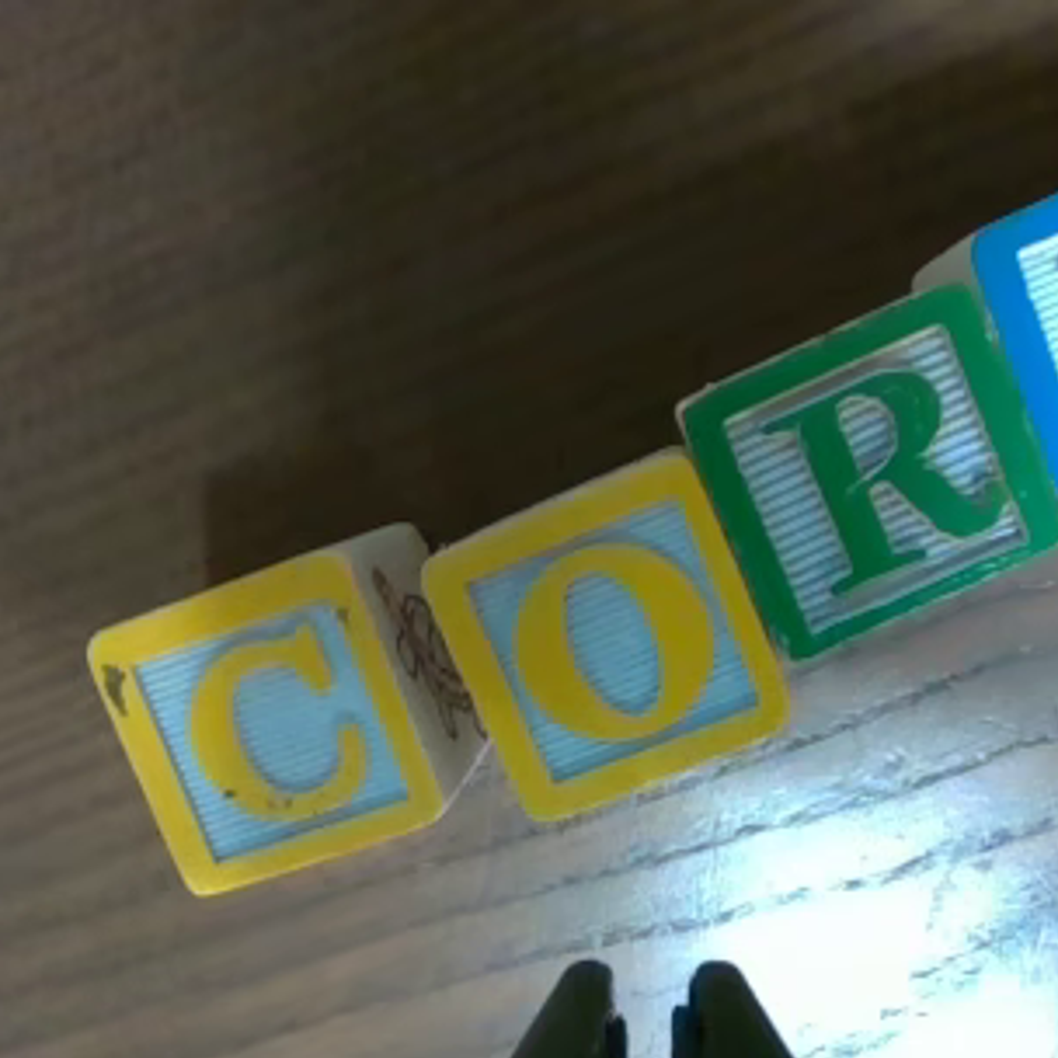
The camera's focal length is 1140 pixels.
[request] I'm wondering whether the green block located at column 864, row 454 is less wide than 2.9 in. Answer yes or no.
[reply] Yes.
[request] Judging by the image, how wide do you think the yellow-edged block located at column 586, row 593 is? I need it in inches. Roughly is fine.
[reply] 1
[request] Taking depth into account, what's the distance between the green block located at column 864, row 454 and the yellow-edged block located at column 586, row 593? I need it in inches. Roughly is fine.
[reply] 1
